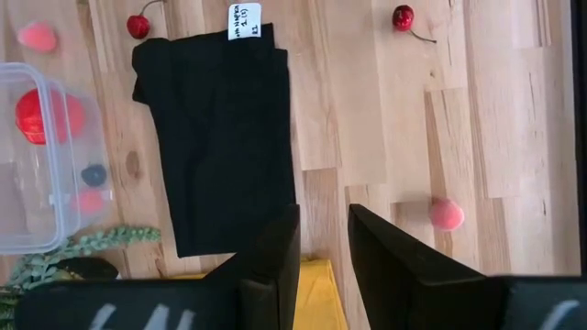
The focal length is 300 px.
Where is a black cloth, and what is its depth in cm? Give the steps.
Pixel: (213, 83)
Edges: (159, 149), (289, 133)
Size in pixels = √((289 - 159)² + (149 - 133)²) = 131 px
Real size ≈ 14.2 cm
Distance = focal length · real size / size in pixels = 300 · 14.2 / 131 = 32.5 cm
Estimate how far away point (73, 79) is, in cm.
34.4
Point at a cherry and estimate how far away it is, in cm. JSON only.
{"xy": [402, 19], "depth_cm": 28.5}
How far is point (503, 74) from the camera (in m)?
0.293
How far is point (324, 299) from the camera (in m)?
0.327
